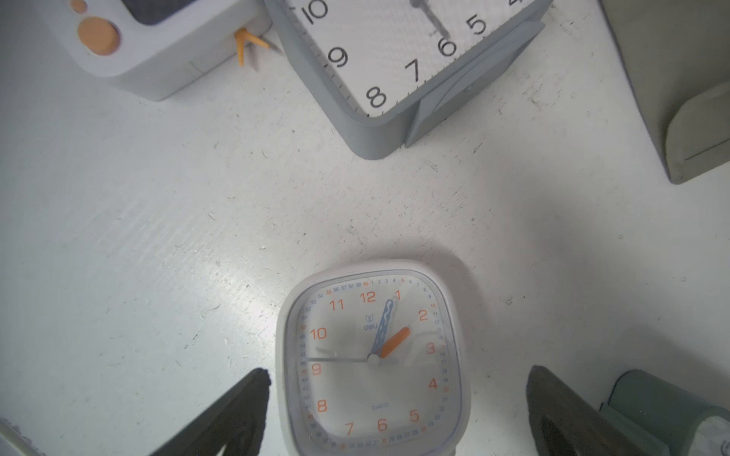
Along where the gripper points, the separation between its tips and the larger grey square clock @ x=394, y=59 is 3.1 inches.
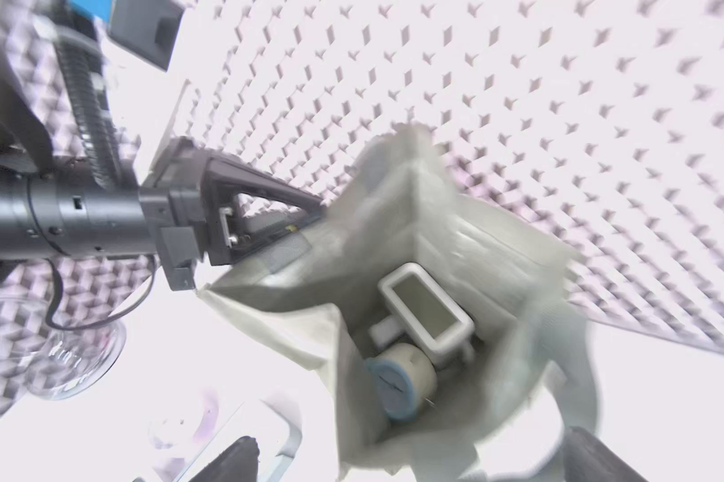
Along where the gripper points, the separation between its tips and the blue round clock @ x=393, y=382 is 8.2 inches.
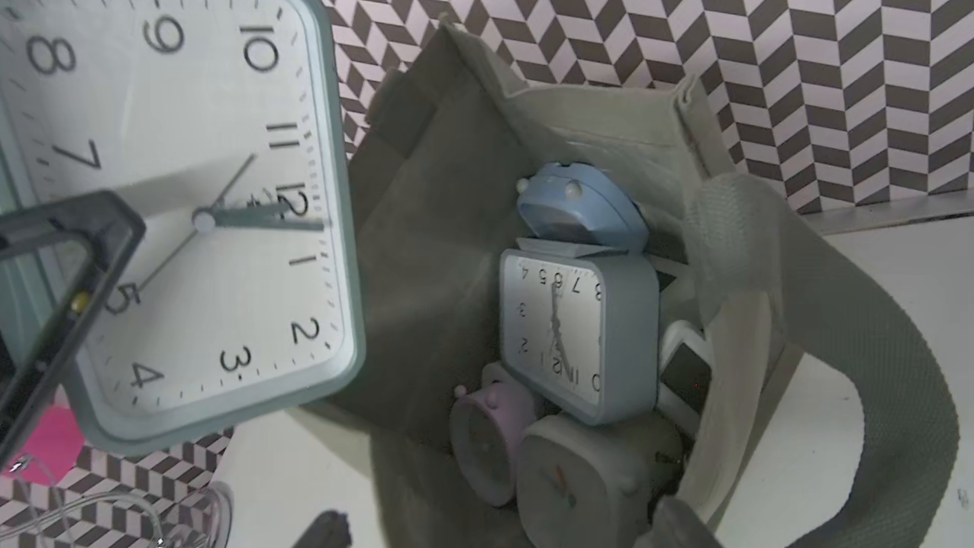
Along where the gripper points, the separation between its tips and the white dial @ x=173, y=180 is 4.0 inches.
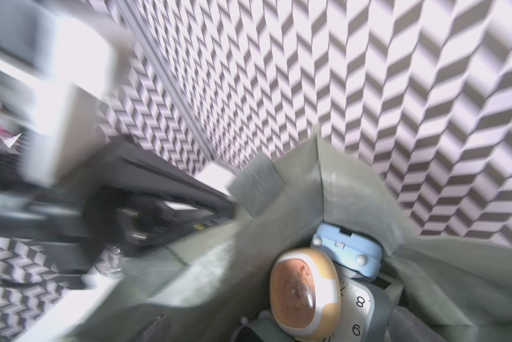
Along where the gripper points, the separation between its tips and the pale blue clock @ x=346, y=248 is 3.7 inches.
